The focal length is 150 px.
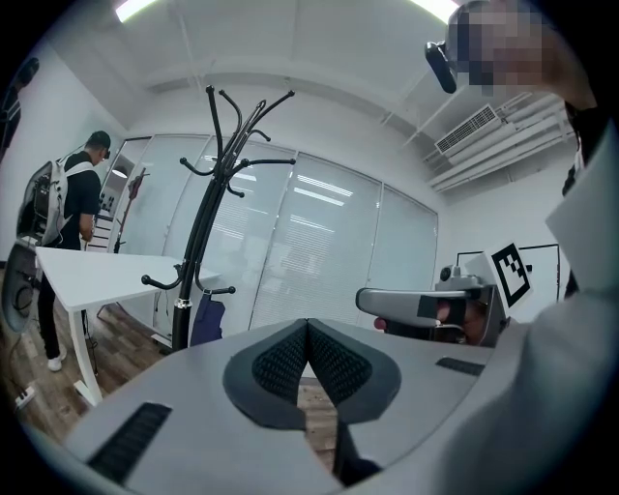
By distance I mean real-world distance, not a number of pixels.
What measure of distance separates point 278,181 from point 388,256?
1.45 metres

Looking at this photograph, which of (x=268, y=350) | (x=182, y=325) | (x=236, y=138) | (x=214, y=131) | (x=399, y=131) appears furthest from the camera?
(x=399, y=131)

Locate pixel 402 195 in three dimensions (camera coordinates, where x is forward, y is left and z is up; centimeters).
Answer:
(162.7, -121.6, 68.6)

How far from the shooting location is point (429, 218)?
167.2 centimetres

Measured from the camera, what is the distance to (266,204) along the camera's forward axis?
4.521 ft

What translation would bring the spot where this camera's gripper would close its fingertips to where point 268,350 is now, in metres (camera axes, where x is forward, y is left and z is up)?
(-0.046, 0.028, 0.001)

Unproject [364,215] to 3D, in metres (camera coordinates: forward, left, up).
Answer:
(1.518, -0.611, 0.371)

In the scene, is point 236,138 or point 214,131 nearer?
point 236,138

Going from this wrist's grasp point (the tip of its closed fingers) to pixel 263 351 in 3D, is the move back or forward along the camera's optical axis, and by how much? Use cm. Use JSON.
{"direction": "back", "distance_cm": 4.8}

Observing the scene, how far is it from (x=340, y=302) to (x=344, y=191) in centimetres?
117.1

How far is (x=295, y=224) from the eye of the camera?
1404mm

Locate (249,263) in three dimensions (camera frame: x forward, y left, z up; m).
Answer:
(1.316, 0.559, -0.138)

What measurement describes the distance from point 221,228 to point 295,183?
0.87 m

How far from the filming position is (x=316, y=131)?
151.2 centimetres

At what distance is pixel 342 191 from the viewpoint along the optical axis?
1507 millimetres

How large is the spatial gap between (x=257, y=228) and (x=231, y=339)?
4.511ft

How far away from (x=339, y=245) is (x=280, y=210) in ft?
2.27

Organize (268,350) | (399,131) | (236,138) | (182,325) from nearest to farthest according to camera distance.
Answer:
(268,350) → (182,325) → (236,138) → (399,131)

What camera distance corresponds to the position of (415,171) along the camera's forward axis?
5.583 feet

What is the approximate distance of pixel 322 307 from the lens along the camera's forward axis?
1.38 m

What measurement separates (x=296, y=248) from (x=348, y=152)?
4.366 ft

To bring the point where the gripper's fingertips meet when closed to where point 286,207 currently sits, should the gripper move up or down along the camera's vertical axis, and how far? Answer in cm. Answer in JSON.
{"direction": "up", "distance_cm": 46.6}

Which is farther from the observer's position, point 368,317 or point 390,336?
point 368,317

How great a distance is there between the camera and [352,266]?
4.750ft

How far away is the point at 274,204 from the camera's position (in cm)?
138.9

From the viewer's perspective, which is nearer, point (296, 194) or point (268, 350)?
point (268, 350)

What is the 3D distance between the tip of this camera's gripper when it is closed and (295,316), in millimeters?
1376
